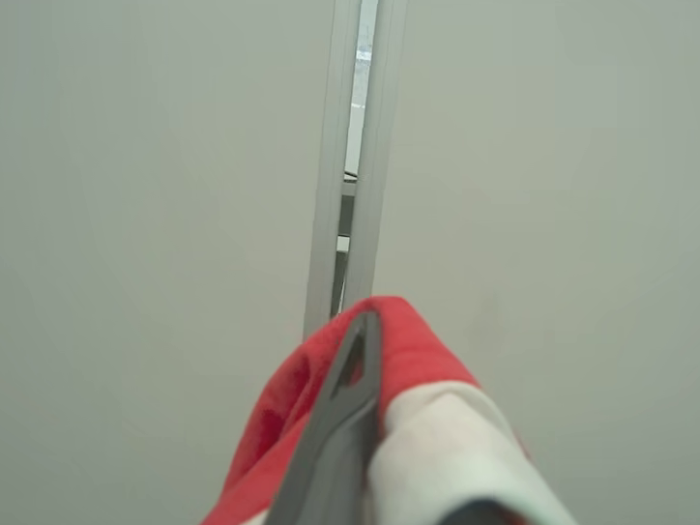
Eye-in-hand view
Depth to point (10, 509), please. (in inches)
22.3 inches.
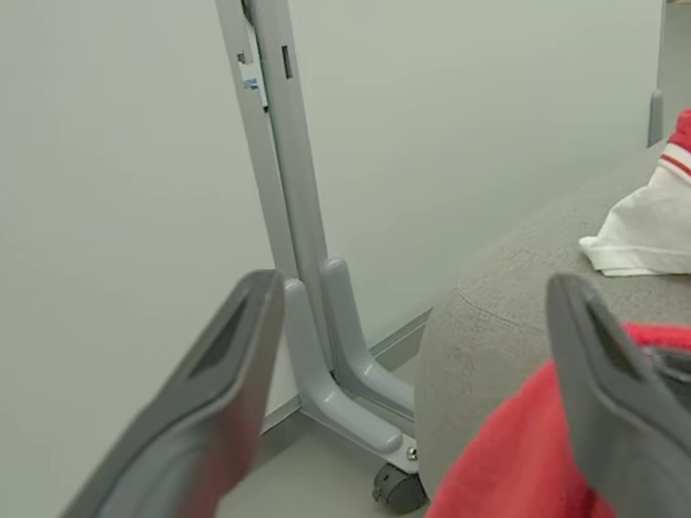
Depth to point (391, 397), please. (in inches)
32.7 inches.
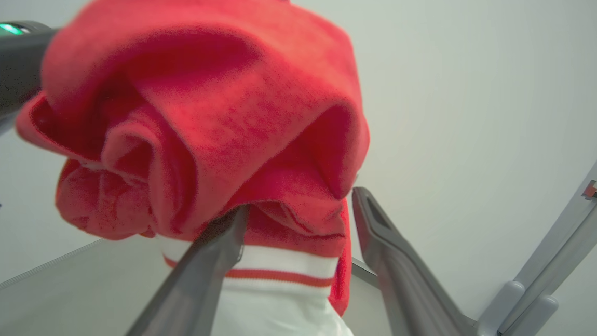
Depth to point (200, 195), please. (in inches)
3.0 inches.
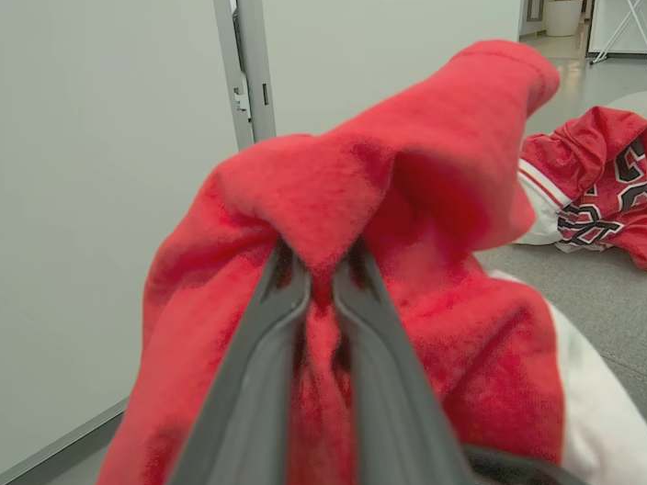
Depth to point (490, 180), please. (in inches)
4.0 inches.
